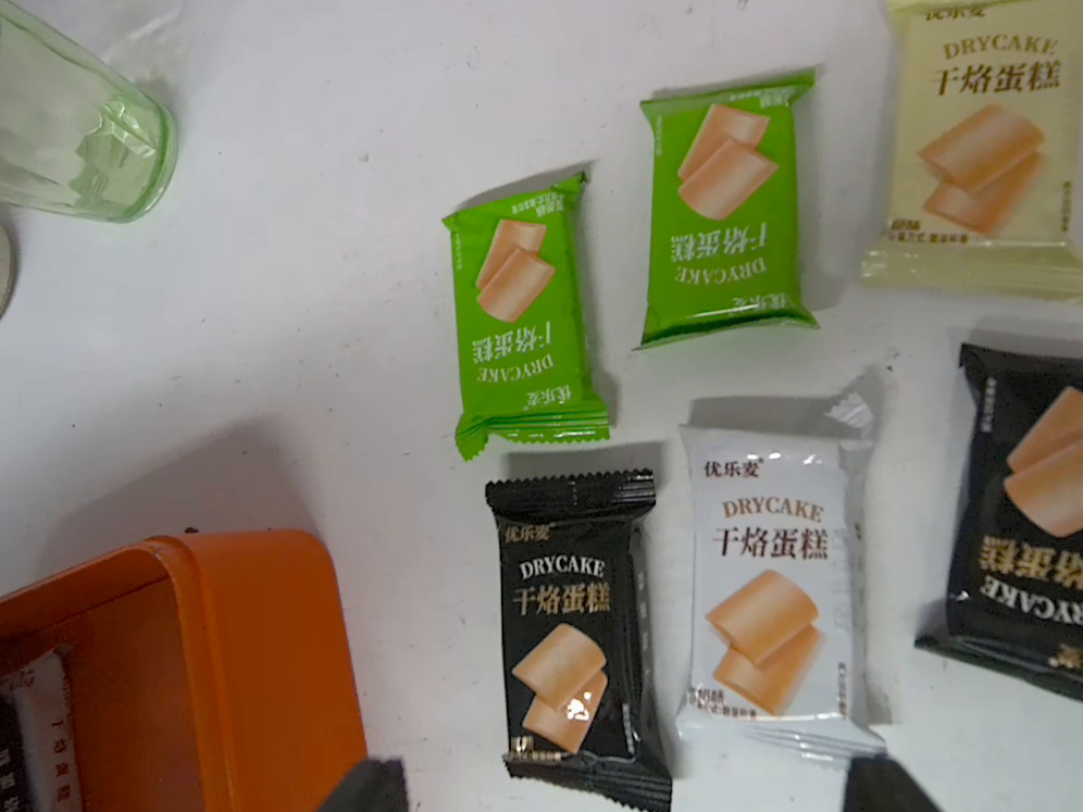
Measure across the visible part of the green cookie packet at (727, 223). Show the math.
Actual size: about 6.8 cm
Opposite edges: (726, 87), (729, 326)
Size in pixels = sqrt((729 - 726)^2 + (326 - 87)^2) = 239 px
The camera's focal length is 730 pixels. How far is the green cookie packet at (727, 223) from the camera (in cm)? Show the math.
Distance from the camera = focal length * actual size / size in pixels = 730 * 6.8 / 239 = 20.8 cm
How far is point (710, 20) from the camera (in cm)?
24.2
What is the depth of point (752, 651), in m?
0.20
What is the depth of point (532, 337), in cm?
23.2
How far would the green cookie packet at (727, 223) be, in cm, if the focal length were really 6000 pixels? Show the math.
Distance from the camera = focal length * actual size / size in pixels = 6000 * 6.8 / 239 = 170.7 cm
